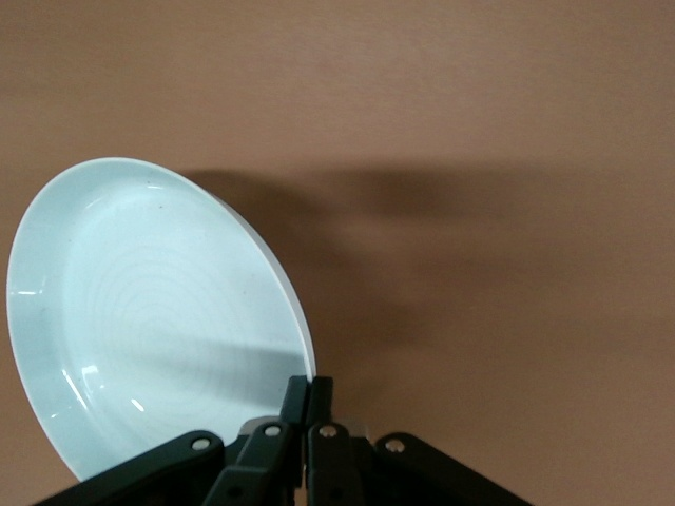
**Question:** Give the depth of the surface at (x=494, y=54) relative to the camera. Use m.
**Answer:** 0.209

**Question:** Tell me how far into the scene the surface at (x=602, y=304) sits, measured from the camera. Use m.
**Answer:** 0.241

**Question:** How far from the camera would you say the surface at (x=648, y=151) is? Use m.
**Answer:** 0.214

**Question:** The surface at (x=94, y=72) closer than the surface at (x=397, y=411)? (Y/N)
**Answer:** Y

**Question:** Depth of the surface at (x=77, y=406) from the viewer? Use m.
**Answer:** 0.215

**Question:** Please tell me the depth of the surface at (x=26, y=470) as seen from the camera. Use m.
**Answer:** 0.341

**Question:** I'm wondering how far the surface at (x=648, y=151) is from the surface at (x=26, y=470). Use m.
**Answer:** 0.504

